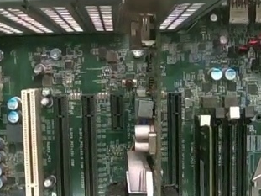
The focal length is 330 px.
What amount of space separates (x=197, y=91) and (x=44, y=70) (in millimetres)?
111

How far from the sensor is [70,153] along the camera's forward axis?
23.9cm

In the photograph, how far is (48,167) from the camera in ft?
0.785

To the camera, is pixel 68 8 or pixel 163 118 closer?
pixel 68 8

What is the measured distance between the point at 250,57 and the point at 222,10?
0.040 metres

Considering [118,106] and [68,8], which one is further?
[118,106]

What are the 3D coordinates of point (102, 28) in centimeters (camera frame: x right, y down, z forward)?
(-1.8, -4.5, 21.4)

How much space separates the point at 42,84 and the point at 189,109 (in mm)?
107

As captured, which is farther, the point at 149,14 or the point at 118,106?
the point at 118,106

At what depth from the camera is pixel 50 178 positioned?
236mm

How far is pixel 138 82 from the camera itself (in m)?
0.239

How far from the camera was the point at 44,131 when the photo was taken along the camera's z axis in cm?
23.7

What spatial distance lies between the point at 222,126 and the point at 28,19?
0.150 metres

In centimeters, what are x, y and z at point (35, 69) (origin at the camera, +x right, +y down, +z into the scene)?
(-6.6, -2.0, 22.7)

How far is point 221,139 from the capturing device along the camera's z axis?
0.788 ft

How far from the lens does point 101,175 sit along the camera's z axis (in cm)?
24.1

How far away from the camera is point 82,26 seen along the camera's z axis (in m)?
0.199
